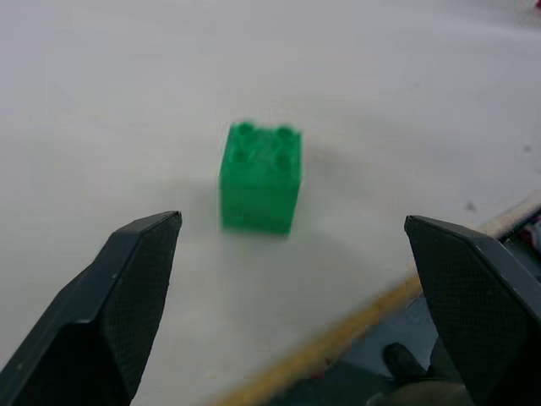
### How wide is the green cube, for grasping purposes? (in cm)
3.1

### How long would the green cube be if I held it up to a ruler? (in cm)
4.3

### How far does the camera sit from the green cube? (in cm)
12.6

